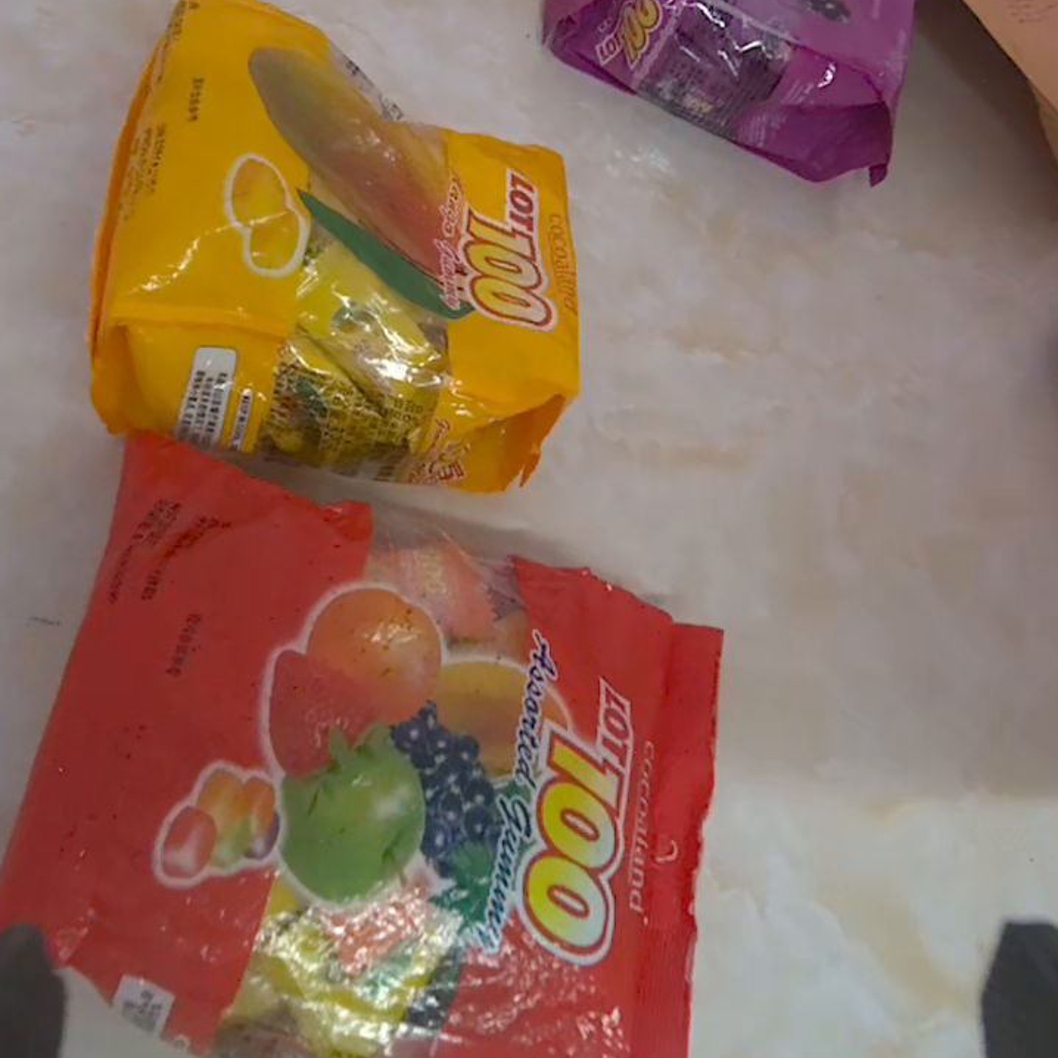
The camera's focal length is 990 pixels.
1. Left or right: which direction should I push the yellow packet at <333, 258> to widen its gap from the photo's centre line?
left
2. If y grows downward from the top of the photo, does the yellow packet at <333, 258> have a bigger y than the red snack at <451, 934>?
no
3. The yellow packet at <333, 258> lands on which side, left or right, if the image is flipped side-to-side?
right
